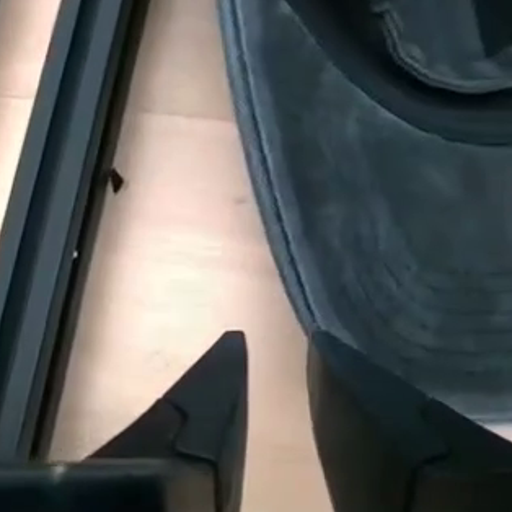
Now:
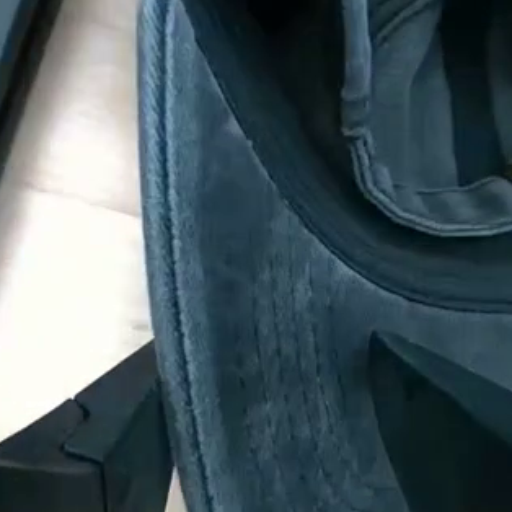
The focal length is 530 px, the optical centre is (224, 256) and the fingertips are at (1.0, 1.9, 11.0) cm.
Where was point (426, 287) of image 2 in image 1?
[462, 129]
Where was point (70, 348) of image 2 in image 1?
[189, 222]
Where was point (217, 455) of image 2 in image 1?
[296, 228]
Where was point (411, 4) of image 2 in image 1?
out of view
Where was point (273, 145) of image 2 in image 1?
[316, 21]
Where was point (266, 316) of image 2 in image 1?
[326, 141]
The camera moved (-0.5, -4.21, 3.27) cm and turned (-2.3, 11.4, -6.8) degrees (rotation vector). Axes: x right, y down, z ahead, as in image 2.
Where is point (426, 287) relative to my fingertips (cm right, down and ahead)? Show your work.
Same point in image 1: (462, 129)
Lens distortion: small
Corrected for the turn = (462, 129) rotated by (2.3, -11.4, 6.8) degrees = (359, 137)
Parallax in y = 137 − 287 = -150 px
Pixels from centre = 137 − 256 = -119 px
Depth = (focal length × move down − pixels from centre × move ahead) / parallax = (530 × (-4.21) − (-119) × 3.27) / (-150) = (-2231.3 − (-389.13)) / (-150) = -1842.17 / (-150) = 12.3 cm
Right of the camera = (x − centre x) × depth / focal length = (426 − 224) × 12.3 / 530 = 4.7 cm
Down from the camera = (y − centre y) × depth / focal length = (287 − 256) × 12.3 / 530 = 0.7 cm
From the fingertips = (right, down, depth) − fingertips = (4.7, 0.7, 12.3) − (1.0, 1.9, 11.0) = (3.7, -1.2, 1.3) cm
Between the fingers? no
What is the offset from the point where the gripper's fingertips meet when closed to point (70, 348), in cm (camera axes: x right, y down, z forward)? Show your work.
Same point in image 1: (189, 222)
Lens distortion: small
Corrected for the turn = (189, 222) rotated by (2.3, -11.4, 6.8) degrees = (86, 189)
Parallax in y = 189 − 348 = -159 px
Pixels from centre = 189 − 256 = -67 px
Depth = (focal length × move down − pixels from centre × move ahead) / parallax = (530 × (-4.21) − (-67) × 3.27) / (-159) = (-2231.3 − (-219.09)) / (-159) = -2012.21 / (-159) = 12.7 cm
Right of the camera = (x − centre x) × depth / focal length = (70 − 224) × 12.7 / 530 = -3.7 cm
Down from the camera = (y − centre y) × depth / focal length = (348 − 256) × 12.7 / 530 = 2.2 cm
From the fingertips = (right, down, depth) − fingertips = (-3.7, 2.2, 12.7) − (1.0, 1.9, 11.0) = (-4.7, 0.3, 1.7) cm
Between the fingers? maybe
